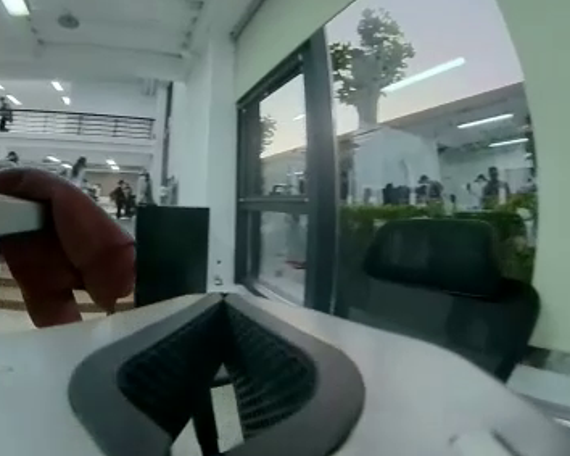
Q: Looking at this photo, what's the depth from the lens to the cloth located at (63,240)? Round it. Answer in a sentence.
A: The range from the camera to the cloth located at (63,240) is 16 centimetres.
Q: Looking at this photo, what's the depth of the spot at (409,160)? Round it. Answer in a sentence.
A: The range from the camera to the spot at (409,160) is 91 centimetres.
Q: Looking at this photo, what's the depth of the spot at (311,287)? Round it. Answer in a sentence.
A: The range from the camera to the spot at (311,287) is 124 centimetres.
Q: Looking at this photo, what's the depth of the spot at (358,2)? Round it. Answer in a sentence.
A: The range from the camera to the spot at (358,2) is 79 centimetres.
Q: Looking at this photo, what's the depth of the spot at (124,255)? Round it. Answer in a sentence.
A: The range from the camera to the spot at (124,255) is 20 centimetres.
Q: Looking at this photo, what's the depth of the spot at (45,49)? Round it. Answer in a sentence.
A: The range from the camera to the spot at (45,49) is 144 centimetres.
